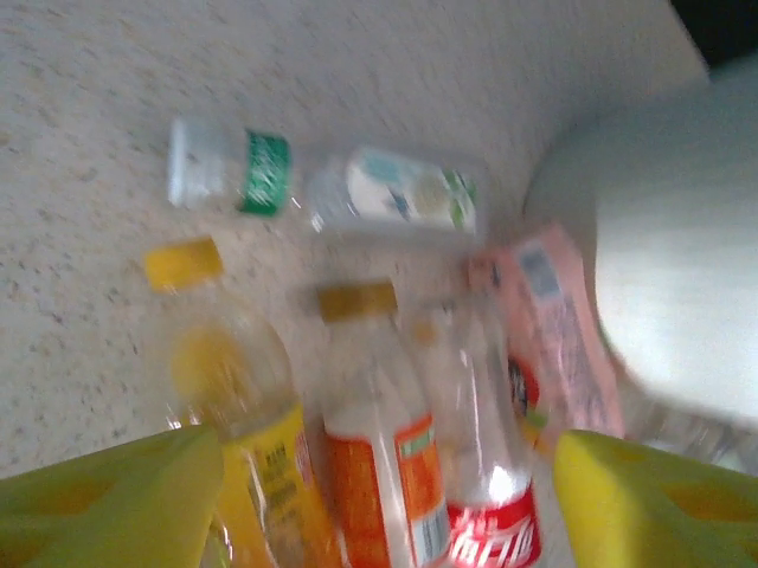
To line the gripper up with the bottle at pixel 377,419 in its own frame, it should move 4 mm to the left and 88 mm down.
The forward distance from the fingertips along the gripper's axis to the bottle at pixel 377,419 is 102 mm.
